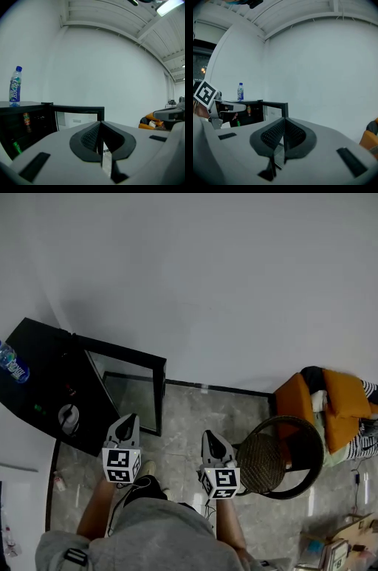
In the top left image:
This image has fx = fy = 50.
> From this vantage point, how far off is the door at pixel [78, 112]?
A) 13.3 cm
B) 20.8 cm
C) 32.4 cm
C
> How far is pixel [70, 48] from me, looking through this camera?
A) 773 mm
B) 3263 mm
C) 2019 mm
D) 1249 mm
A
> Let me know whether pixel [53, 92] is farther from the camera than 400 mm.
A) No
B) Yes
B
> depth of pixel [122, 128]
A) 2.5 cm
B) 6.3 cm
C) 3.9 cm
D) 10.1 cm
B
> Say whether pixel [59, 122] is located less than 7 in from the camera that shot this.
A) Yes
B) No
B
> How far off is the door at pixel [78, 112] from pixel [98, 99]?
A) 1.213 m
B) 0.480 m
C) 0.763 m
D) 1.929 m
B
